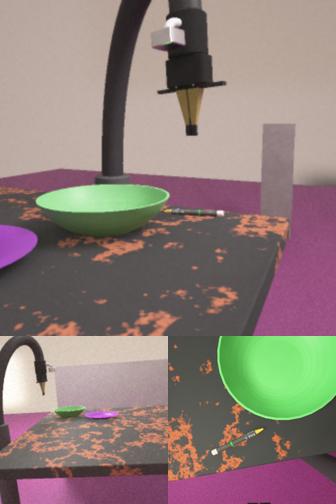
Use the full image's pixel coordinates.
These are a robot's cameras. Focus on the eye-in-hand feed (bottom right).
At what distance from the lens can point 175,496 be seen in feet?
3.014

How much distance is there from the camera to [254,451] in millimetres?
259

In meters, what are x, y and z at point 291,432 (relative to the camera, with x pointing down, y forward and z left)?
(0.023, 0.260, -0.067)

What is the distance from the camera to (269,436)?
0.259 metres

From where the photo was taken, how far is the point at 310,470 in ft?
3.017

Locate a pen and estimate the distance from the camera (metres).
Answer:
(236, 441), 0.250 metres

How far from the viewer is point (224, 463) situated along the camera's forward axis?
0.847 feet

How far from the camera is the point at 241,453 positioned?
259 millimetres

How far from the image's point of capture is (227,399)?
0.861 feet

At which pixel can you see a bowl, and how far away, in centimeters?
[285,361], 26.0 centimeters

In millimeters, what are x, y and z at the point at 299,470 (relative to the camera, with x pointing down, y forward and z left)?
(312, 920, -287)

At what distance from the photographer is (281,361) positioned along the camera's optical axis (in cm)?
26.0
